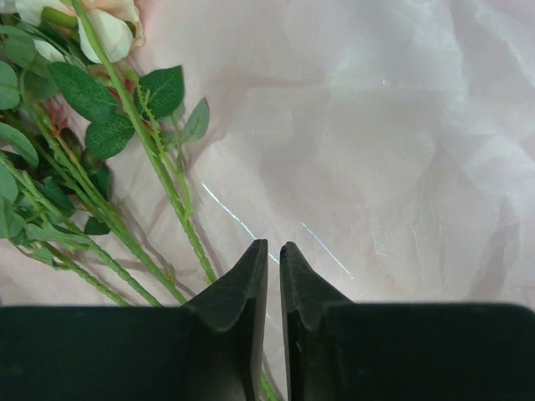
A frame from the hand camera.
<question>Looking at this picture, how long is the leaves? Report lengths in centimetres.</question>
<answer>4.9</answer>
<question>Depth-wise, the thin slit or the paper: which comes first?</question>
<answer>paper</answer>
